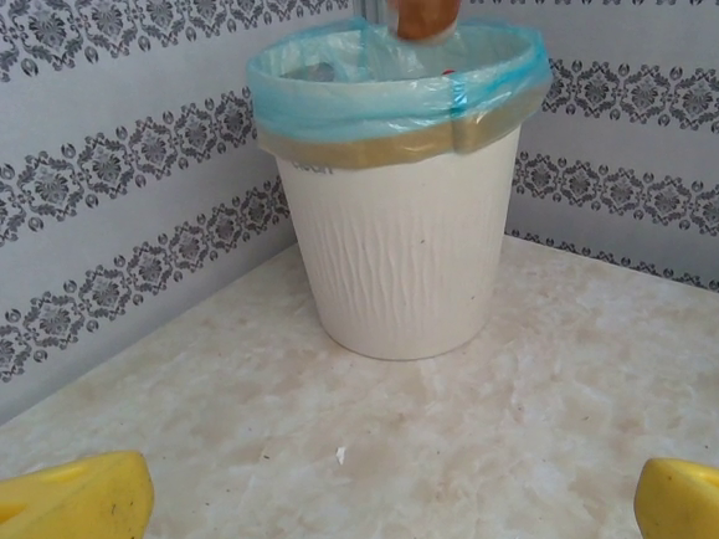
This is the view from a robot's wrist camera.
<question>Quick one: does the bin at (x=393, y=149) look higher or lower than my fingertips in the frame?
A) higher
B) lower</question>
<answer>A</answer>
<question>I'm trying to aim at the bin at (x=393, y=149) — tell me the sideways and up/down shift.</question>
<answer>left 0.0 centimeters and up 1.1 centimeters</answer>
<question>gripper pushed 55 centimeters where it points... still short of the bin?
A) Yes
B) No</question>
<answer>B</answer>
